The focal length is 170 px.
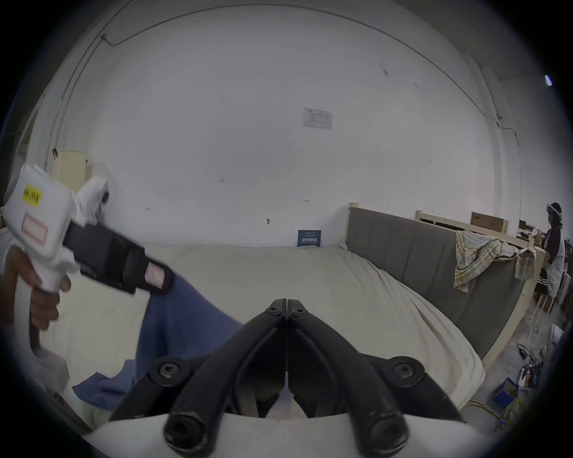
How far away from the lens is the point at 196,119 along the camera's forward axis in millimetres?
977

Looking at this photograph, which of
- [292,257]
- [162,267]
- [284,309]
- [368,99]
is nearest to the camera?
[284,309]

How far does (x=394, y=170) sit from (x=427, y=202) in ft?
1.929

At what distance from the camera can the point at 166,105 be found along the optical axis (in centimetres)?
89.6

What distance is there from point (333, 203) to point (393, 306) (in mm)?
892

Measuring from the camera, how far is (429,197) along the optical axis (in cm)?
136.7

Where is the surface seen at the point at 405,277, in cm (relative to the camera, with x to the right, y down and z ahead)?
(49.3, 20.2, 57.6)

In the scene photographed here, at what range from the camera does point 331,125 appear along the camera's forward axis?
1.119 meters

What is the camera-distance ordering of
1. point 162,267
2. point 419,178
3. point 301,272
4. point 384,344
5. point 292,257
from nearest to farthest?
point 162,267, point 384,344, point 301,272, point 292,257, point 419,178

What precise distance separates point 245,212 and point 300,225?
409 mm

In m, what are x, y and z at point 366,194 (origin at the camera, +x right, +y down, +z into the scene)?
(0.653, -0.285, 1.267)

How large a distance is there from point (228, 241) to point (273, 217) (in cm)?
37.7

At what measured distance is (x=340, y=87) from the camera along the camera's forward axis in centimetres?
104.7

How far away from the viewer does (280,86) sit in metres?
1.001

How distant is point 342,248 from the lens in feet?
3.860

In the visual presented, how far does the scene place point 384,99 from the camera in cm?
110.2

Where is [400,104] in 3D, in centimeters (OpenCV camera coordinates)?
(113.0, -123.5, 112.6)

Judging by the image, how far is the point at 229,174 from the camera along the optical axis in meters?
1.106

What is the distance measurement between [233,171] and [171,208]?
55.4 cm

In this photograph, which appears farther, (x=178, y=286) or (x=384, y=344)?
(x=384, y=344)

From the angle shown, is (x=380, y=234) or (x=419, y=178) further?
(x=419, y=178)

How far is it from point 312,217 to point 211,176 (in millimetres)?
788

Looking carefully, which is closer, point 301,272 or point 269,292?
point 269,292
